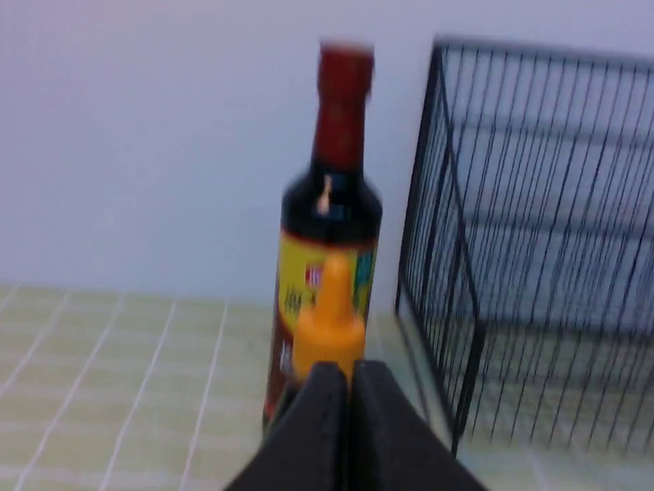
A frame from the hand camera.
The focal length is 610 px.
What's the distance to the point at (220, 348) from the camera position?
556 mm.
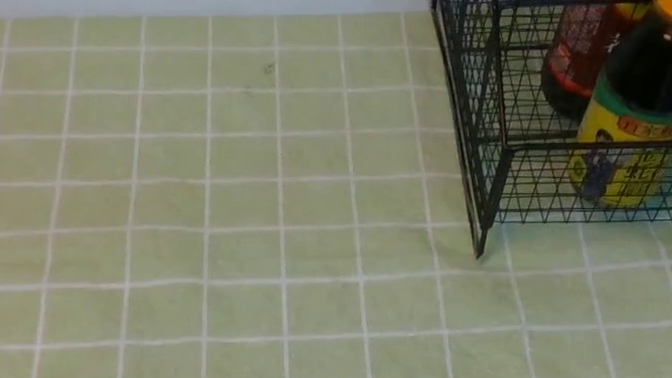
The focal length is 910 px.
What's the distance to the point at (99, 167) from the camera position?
607 mm.
